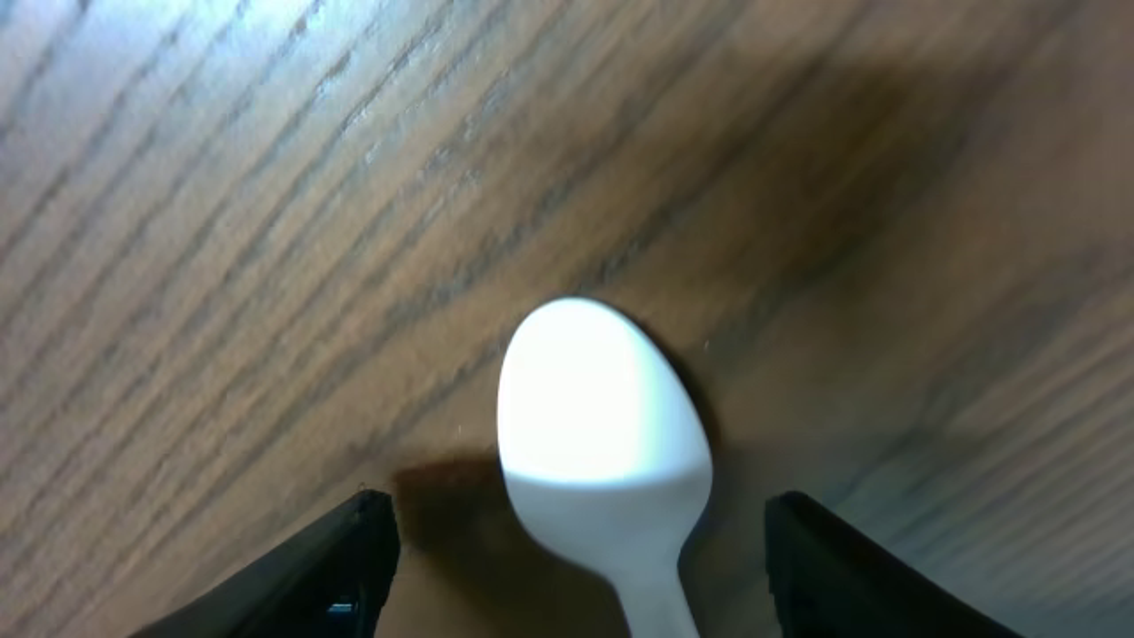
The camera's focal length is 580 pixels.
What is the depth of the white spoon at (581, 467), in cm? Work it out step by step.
Actual size ~ 3.5 cm
Opposite edges: (504, 467), (711, 467)
Size in the image = 711 - 504 = 207 px
Depth = focal length * actual size / size in the image = 580 * 3.5 / 207 = 9.8 cm
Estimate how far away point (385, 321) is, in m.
0.089
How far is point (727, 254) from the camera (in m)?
0.090
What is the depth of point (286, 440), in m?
0.095
